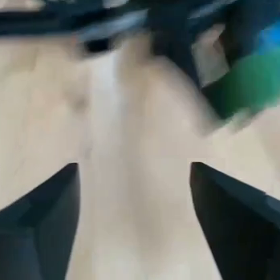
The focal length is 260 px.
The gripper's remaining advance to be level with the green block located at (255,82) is 5 cm.
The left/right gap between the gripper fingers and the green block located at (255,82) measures 7 cm to the right.
